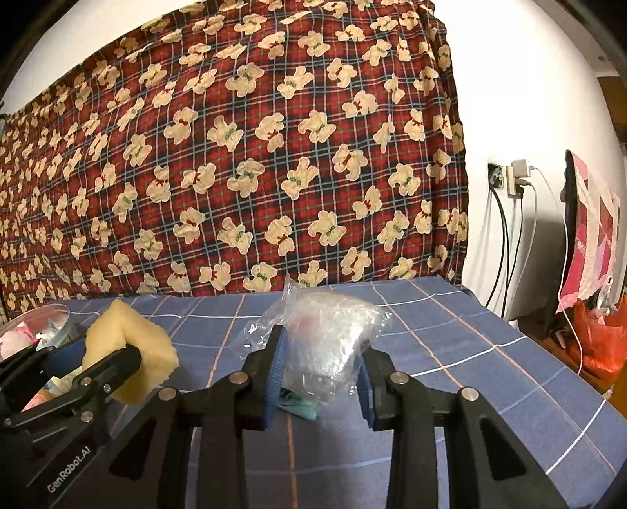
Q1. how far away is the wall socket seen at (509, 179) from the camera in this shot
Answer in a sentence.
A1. The distance from the camera to the wall socket seen at (509, 179) comes out to 497 mm.

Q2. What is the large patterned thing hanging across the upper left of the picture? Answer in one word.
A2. Curtain

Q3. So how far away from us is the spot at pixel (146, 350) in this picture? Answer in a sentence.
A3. Looking through the camera, the spot at pixel (146, 350) is about 121 mm away.

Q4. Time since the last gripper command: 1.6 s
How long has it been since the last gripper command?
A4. It has been 1.6 seconds since the last gripper command.

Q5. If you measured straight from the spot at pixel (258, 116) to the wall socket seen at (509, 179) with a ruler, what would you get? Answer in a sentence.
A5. Measured in 3D, the distance from the spot at pixel (258, 116) to the wall socket seen at (509, 179) is 685 mm.

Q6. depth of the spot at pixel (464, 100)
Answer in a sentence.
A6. Looking through the camera, the spot at pixel (464, 100) is about 433 mm away.

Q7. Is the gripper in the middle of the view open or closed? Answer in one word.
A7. Open

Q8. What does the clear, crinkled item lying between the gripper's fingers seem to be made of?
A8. It seems to be made of transparent plastic.

